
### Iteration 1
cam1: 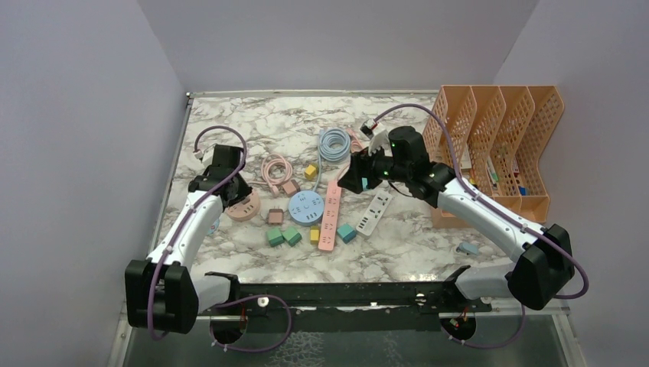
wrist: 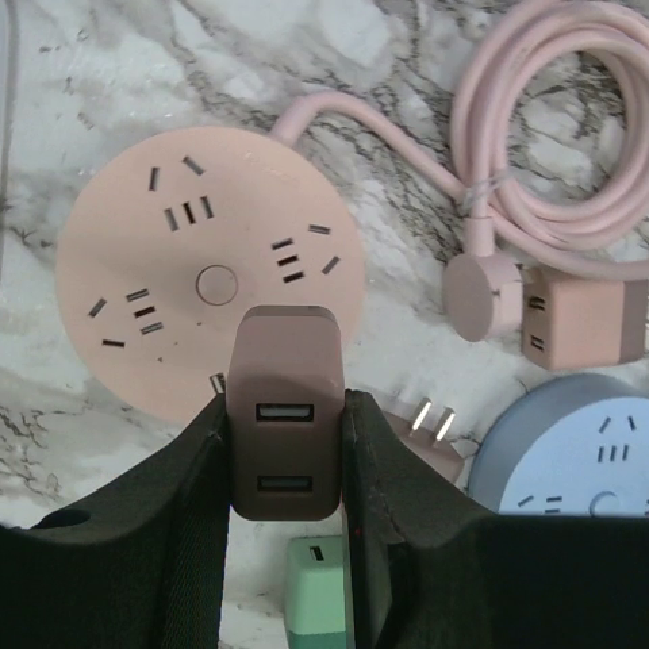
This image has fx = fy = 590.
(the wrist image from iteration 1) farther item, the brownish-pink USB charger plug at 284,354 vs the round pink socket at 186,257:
The round pink socket

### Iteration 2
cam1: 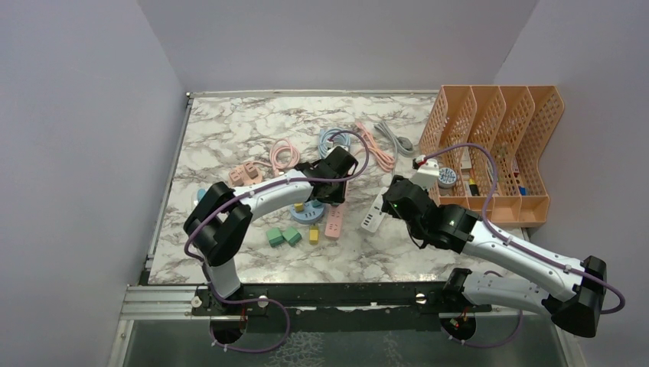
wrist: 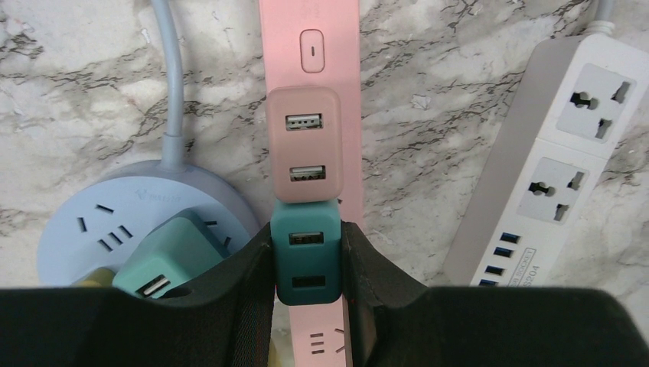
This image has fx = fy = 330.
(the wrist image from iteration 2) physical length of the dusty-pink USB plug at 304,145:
4.0 cm
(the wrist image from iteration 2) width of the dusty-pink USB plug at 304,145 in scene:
2.5 cm
